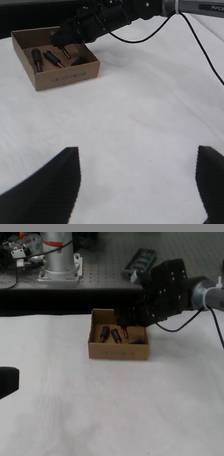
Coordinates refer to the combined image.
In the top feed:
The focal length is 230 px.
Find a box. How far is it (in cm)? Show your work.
Position in the image: (56, 79)
Endpoints: (21, 62), (87, 47)
Size in pixels = √((87 − 21)² + (62 − 47)²) = 68 px
Actual size ≈ 14.9 cm
Depth = focal length × actual size / size in pixels = 230 × 14.9 / 68 = 50.4 cm
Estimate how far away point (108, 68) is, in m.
0.585
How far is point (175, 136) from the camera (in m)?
0.511
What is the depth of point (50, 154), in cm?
40.9
